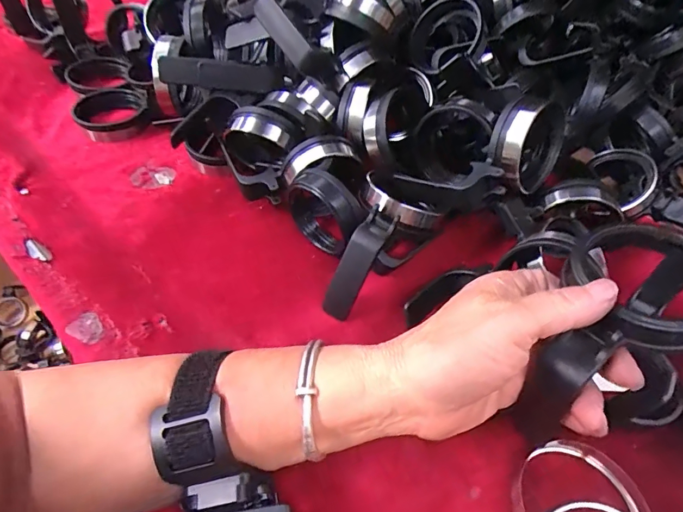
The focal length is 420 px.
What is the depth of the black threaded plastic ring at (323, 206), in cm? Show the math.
Edge pixels: (293, 180), (350, 237)
Real size ≈ 6.5 cm
Apparent size = √((350 - 293)² + (237 - 180)²) = 81 px
Distance = focal length × real size / apparent size = 420 × 6.5 / 81 = 33.7 cm
